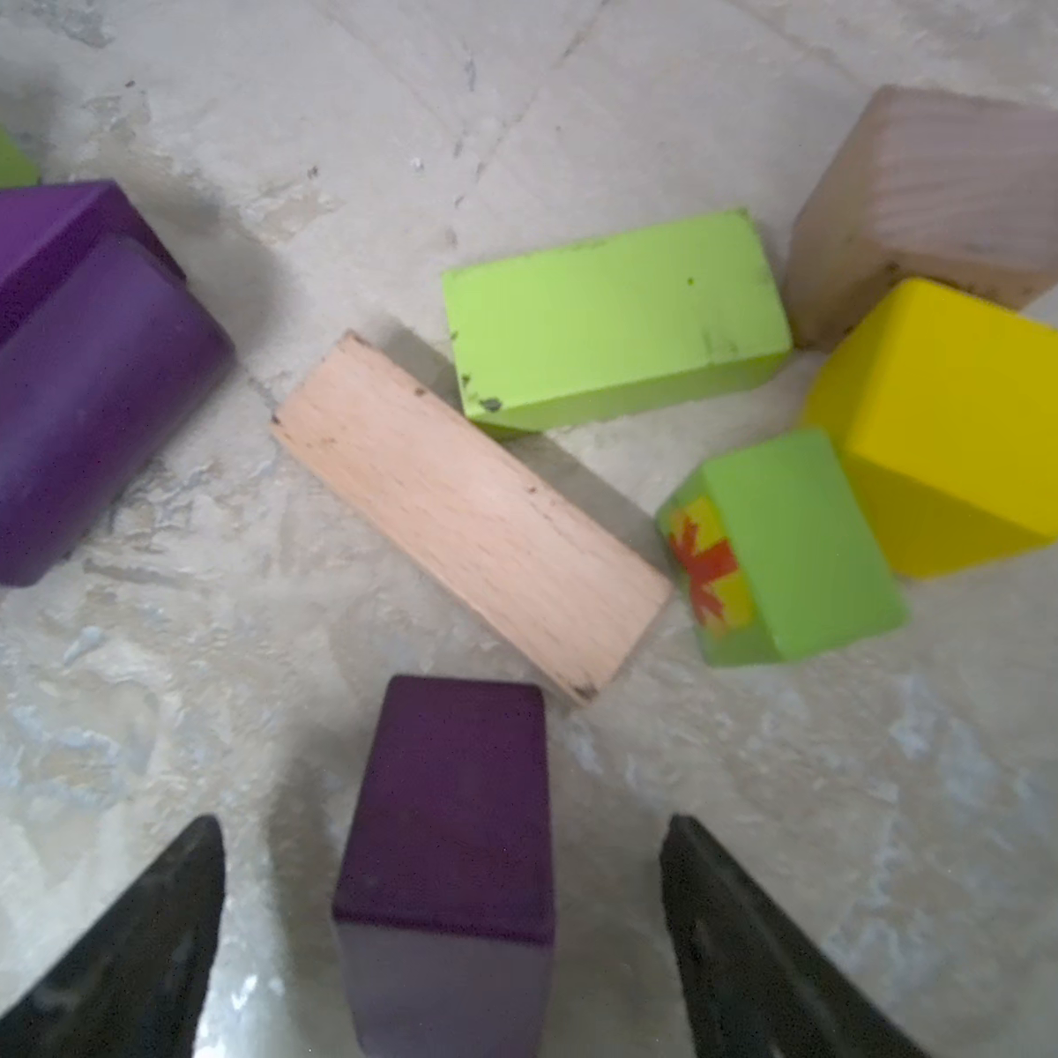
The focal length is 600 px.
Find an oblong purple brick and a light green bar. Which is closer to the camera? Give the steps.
Oblong purple brick: at (445, 878), depth ≈ 8.1 cm
Light green bar: at (609, 320), depth ≈ 11.0 cm
Depths: 8.1 < 11.0
Answer: oblong purple brick
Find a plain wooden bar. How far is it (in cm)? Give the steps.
Position in the image: (469, 511)
Edges: (301, 385), (633, 648)
Span in the image = √((633 - 301)² + (648 - 385)²) = 424 px
True span ≈ 7.4 cm
Depth = focal length · true span / span in the image = 600 · 7.4 / 424 = 10.5 cm
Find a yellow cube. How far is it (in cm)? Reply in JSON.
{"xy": [956, 422], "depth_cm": 8.5}
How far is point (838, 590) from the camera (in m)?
0.083
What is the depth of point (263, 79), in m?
0.150
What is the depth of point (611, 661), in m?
0.097
